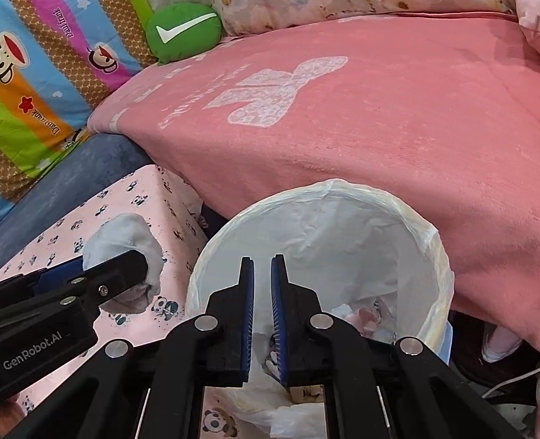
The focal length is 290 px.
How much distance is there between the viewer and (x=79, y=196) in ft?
2.343

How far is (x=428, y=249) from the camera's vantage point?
0.738 feet

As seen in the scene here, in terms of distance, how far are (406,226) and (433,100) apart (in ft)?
0.643

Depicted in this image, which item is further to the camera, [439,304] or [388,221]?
[388,221]

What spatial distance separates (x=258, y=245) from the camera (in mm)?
354

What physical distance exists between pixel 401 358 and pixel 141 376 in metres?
0.070

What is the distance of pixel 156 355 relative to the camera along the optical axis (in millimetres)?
71

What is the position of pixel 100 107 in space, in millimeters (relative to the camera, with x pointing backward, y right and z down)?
(-972, -702, -451)

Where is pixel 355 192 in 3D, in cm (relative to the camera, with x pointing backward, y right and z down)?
(-29.8, 9.2, -2.8)

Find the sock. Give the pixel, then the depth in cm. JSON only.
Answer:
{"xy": [122, 234], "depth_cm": 14.7}

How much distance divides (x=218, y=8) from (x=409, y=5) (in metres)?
0.786

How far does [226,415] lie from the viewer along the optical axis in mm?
207

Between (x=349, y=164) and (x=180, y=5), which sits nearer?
(x=349, y=164)

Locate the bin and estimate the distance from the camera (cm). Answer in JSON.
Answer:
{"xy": [424, 230], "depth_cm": 23.4}

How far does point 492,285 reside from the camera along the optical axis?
0.237 meters

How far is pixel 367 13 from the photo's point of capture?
69.6 cm

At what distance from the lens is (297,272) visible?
409 mm

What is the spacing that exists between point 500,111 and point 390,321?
0.318 meters

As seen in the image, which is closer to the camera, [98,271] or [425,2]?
[98,271]
